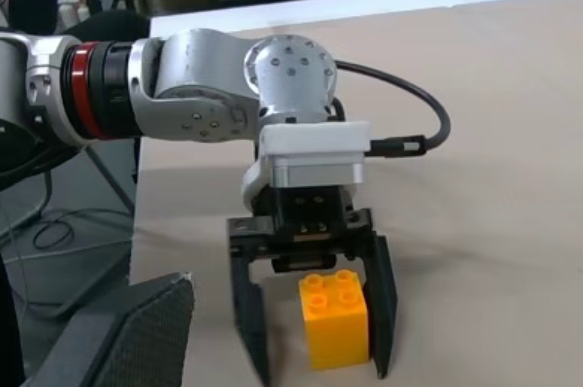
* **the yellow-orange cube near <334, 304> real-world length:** 45 millimeters
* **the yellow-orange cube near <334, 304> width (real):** 29 millimeters
